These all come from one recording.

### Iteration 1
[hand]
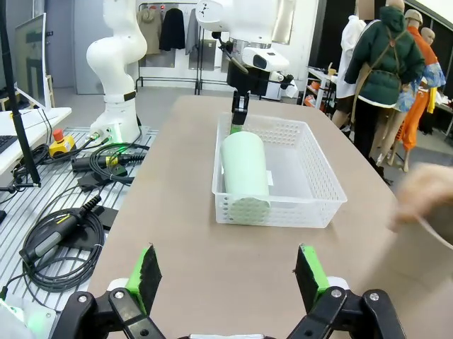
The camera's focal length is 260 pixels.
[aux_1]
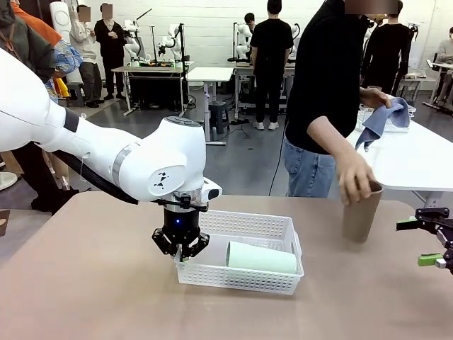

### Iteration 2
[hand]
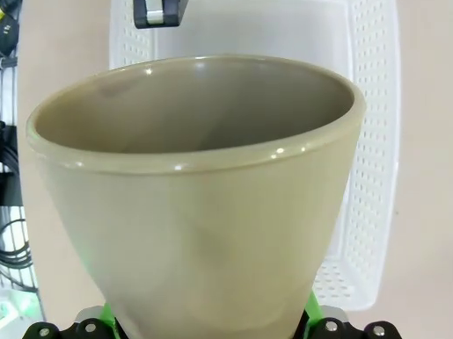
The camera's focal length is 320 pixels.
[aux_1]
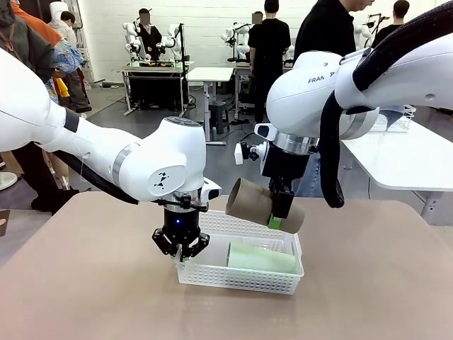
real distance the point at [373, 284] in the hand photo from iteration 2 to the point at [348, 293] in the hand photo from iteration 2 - 1.1 in.

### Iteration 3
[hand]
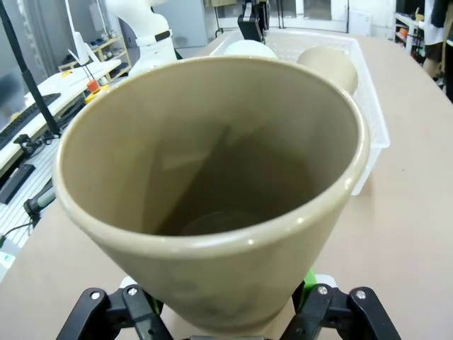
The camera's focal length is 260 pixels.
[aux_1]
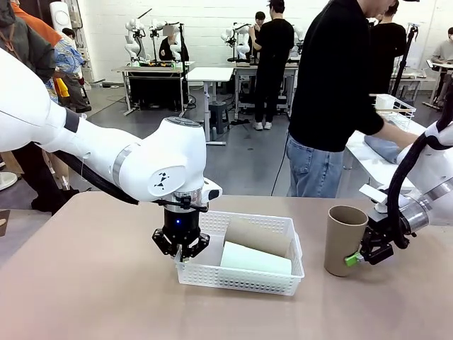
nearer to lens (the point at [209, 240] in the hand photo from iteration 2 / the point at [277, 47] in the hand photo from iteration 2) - The point at [209, 240] in the hand photo from iteration 2.
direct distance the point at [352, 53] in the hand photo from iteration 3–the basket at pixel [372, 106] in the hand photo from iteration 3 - 7.4 in.
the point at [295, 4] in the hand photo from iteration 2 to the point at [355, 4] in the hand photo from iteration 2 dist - 2.3 in.
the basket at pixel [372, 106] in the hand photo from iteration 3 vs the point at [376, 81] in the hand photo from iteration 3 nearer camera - The basket at pixel [372, 106] in the hand photo from iteration 3.
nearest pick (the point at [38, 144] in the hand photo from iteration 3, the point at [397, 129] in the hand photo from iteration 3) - The point at [397, 129] in the hand photo from iteration 3.
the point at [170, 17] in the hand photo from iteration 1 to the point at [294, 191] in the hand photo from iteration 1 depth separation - 101.1 in.
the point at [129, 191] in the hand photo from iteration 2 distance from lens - 2.2 in.
